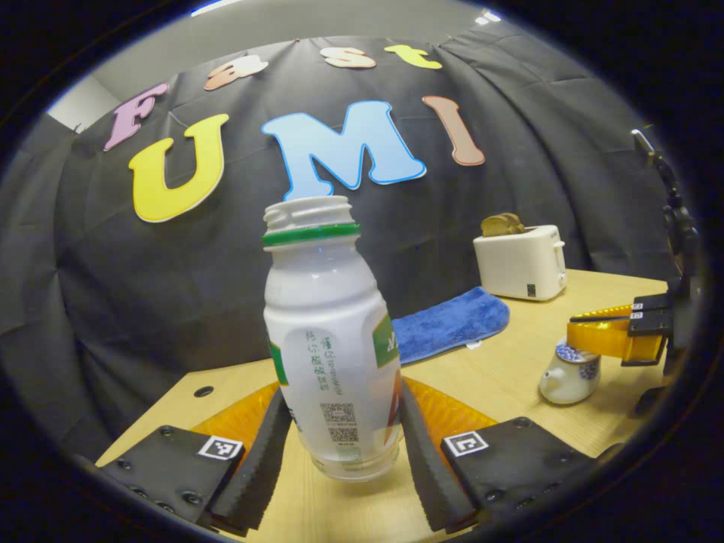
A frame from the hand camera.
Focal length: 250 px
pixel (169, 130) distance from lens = 45.9 centimeters.
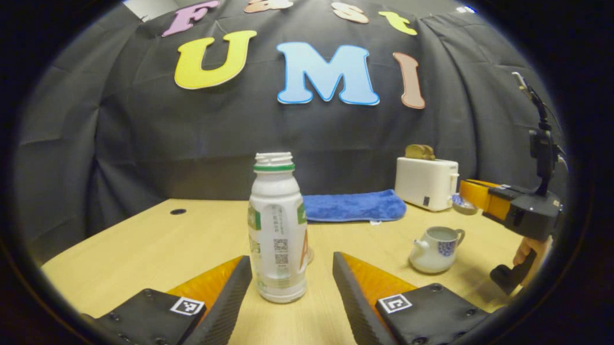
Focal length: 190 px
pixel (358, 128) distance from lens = 62.6 centimeters.
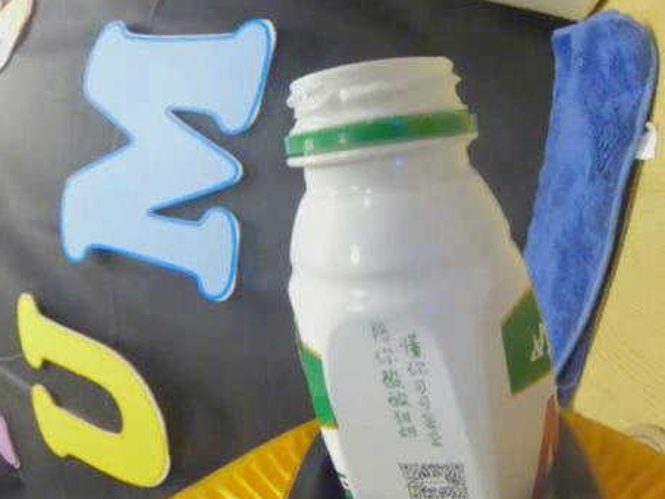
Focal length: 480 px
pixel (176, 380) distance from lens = 62.8 centimeters.
